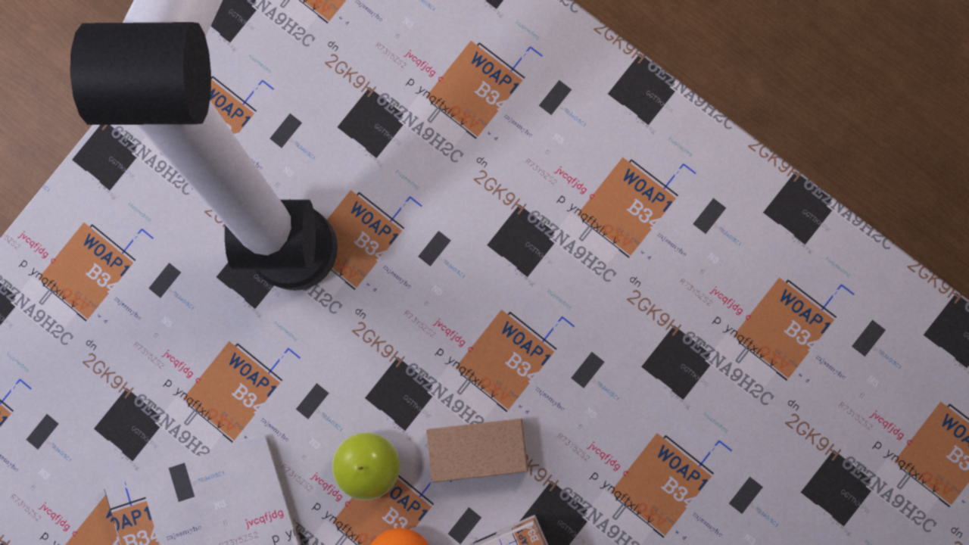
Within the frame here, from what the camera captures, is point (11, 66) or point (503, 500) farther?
point (11, 66)

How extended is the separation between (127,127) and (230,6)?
15.2 centimetres

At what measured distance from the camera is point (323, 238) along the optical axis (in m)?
1.191

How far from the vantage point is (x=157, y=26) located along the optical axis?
760mm

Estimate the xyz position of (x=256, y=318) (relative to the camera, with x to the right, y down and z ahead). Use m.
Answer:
(-0.214, 0.043, 1.223)

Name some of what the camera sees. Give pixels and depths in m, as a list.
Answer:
- box [477, 450]: 1.175 m

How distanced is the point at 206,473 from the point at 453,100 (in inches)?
16.35

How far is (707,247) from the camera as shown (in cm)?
120.5

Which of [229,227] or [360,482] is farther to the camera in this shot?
[360,482]

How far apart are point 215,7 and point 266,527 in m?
0.554

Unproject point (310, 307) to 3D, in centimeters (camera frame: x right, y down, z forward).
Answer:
(-16.2, 3.3, 122.1)

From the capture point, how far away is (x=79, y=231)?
4.071ft

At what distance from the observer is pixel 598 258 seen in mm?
1210

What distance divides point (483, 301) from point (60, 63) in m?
0.995

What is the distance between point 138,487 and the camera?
1201mm

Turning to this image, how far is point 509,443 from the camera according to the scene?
117.4 cm

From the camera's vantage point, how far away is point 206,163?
873 millimetres

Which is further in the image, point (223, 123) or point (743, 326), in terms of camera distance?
point (743, 326)
